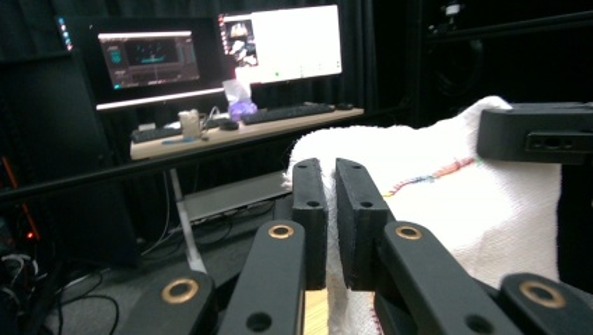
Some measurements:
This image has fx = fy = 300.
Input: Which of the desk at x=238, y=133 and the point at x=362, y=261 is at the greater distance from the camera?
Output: The desk at x=238, y=133 is the more distant one.
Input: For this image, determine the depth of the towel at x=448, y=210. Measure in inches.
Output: 4.7in from the camera.
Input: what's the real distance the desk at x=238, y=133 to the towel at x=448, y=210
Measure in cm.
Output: I'd say 112.5cm.
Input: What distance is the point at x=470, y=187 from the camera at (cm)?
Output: Its depth is about 12.9cm.
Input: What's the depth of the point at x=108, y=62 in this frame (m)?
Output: Estimated at 1.239m.
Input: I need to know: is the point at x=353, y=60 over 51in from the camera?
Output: yep
